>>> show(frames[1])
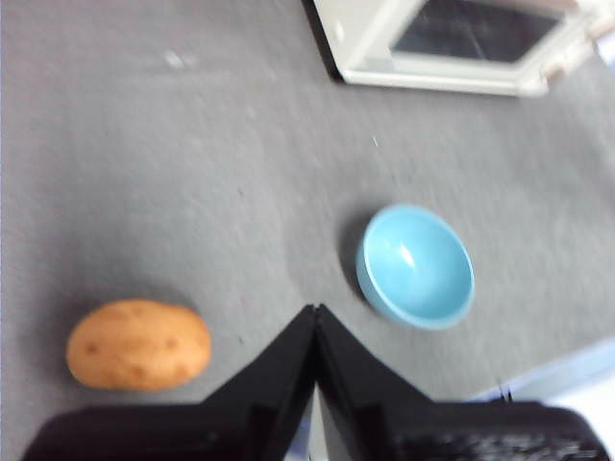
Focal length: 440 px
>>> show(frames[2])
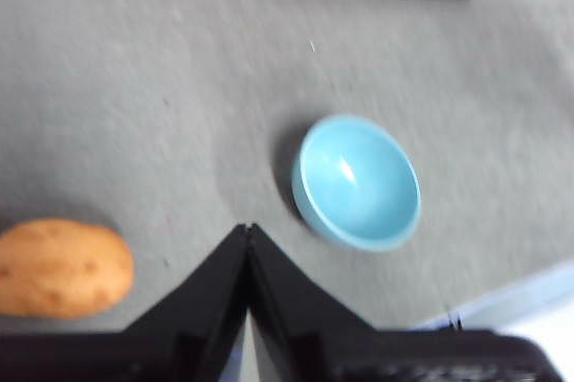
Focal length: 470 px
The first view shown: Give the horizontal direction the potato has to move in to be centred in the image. right
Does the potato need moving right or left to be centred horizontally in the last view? right
